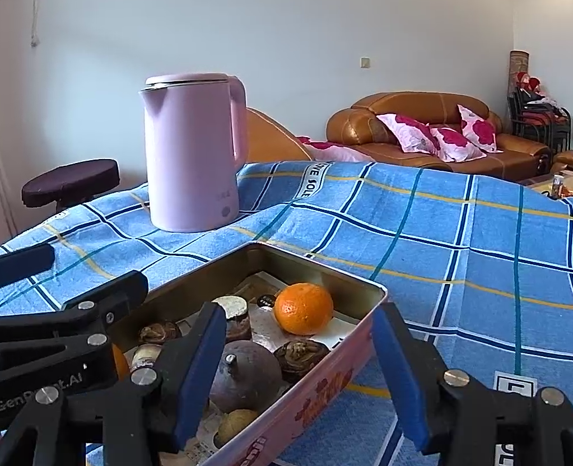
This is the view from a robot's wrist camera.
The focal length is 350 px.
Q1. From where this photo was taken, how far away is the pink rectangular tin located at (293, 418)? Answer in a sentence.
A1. The camera is 17.6 centimeters from the pink rectangular tin located at (293, 418).

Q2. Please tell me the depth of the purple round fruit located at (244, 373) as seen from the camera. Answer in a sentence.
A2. The camera is 18.8 centimeters from the purple round fruit located at (244, 373).

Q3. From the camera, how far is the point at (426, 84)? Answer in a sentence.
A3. I'd say 288.8 centimeters.

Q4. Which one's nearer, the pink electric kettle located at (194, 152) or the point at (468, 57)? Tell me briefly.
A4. the pink electric kettle located at (194, 152)

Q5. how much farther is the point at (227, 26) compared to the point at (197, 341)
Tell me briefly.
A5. About 194.8 centimeters.

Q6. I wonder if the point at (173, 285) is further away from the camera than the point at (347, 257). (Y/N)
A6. N

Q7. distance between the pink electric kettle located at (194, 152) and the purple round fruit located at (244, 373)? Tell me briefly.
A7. approx 32.4 centimeters

